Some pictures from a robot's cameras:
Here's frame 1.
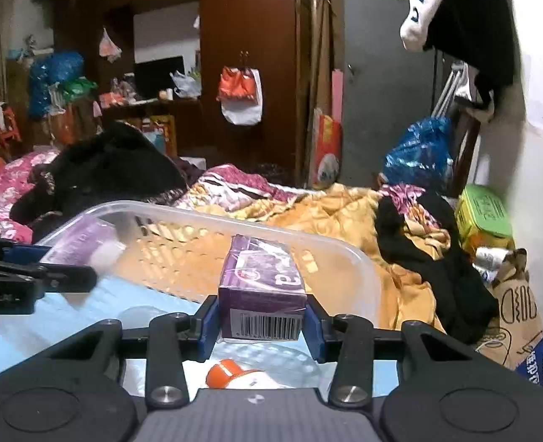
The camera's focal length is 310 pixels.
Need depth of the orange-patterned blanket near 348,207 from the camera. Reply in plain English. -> From where the picture was taken, the orange-patterned blanket near 348,207 is about 1.08 m away.
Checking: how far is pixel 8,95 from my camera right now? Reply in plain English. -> Pixel 8,95 is at a depth of 2.27 m.
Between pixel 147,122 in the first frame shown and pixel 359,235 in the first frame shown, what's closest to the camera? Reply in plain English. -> Comparing how far pixel 147,122 in the first frame shown and pixel 359,235 in the first frame shown are from the camera, the nearer is pixel 359,235 in the first frame shown.
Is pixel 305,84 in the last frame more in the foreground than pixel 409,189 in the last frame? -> no
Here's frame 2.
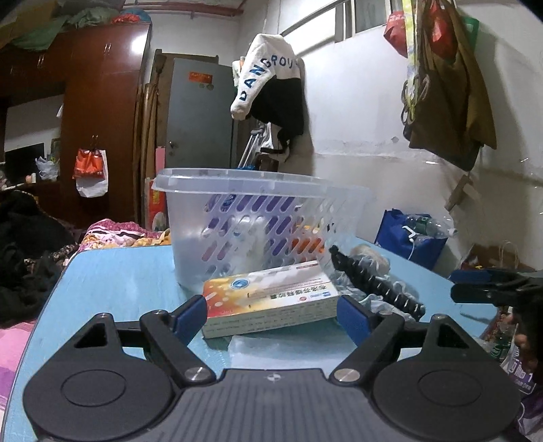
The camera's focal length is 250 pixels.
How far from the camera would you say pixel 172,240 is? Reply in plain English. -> In this image, the depth of pixel 172,240 is roughly 0.26 m.
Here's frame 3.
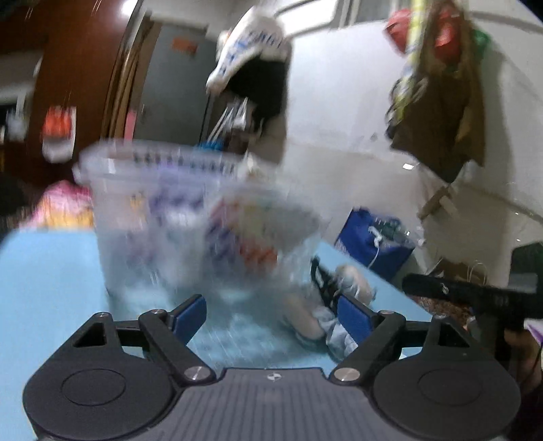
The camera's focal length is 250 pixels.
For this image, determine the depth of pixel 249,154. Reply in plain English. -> Pixel 249,154 sits 1.63 m from the camera.
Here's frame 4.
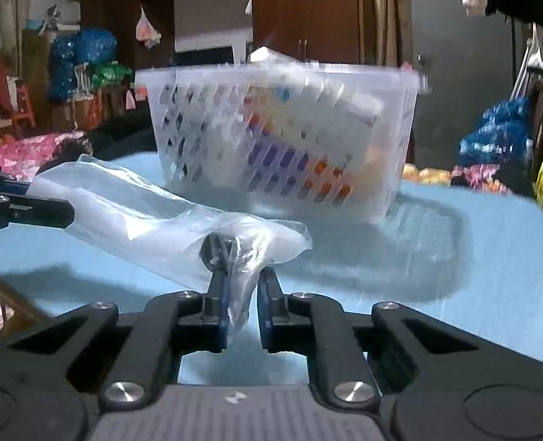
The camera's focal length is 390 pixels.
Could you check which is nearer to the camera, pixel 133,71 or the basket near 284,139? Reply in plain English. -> Comparing how far pixel 133,71 and the basket near 284,139 are from the camera, the nearer is the basket near 284,139.
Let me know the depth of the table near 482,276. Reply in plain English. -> The depth of the table near 482,276 is 0.24 m.
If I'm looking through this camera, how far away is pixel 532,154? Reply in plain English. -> The camera is separated from pixel 532,154 by 1.35 m.
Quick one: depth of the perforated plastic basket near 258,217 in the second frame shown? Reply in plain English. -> Along the camera's viewing axis, the perforated plastic basket near 258,217 in the second frame shown is 0.27 m out.
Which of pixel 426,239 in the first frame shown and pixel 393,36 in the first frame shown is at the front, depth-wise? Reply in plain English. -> Weighing pixel 426,239 in the first frame shown against pixel 393,36 in the first frame shown for camera distance, the nearer is pixel 426,239 in the first frame shown.
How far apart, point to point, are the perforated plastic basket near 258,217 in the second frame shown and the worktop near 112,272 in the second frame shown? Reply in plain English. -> A straight line from the perforated plastic basket near 258,217 in the second frame shown to the worktop near 112,272 in the second frame shown would be 0.21 m long.
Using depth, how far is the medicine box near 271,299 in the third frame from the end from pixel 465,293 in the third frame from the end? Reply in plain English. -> A straight line from the medicine box near 271,299 in the third frame from the end to pixel 465,293 in the third frame from the end would be 0.19 m long.
